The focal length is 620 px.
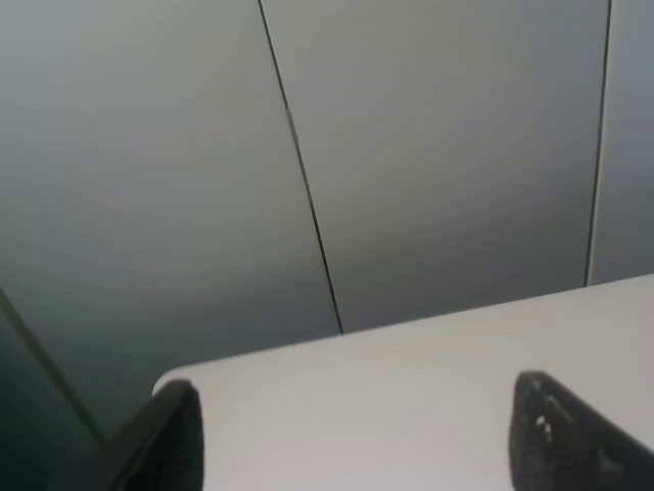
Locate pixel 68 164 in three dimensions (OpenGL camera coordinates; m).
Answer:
(-0.322, 0.097, -0.786)

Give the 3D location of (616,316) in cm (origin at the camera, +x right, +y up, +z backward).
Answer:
(35.3, -9.1, -76.3)

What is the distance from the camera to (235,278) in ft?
3.02

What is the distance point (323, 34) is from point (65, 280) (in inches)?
19.71

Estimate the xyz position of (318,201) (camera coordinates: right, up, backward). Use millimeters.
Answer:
(-11, 57, -859)

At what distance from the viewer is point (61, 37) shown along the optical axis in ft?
2.27

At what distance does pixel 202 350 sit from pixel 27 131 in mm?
425

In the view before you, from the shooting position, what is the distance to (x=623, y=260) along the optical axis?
0.98 m

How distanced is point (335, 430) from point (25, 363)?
0.55 m

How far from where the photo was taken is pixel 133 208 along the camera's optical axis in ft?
2.73

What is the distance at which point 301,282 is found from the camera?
0.94 meters

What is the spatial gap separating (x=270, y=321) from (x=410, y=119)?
15.30 inches

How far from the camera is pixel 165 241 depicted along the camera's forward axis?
86.9 cm

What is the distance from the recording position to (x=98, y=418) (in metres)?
1.07

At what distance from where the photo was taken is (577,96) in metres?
0.81

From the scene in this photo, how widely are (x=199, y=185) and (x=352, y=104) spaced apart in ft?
0.74

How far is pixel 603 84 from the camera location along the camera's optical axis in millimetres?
804

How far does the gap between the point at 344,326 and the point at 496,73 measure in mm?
455

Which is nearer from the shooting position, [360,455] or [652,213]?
[360,455]

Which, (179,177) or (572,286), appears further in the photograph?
(572,286)
